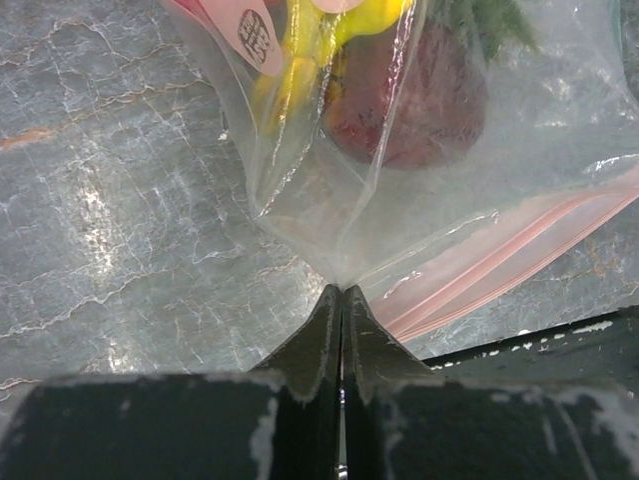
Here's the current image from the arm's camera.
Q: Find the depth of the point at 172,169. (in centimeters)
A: 23.1
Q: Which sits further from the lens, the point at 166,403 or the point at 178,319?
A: point at 178,319
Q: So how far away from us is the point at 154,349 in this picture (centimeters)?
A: 24.6
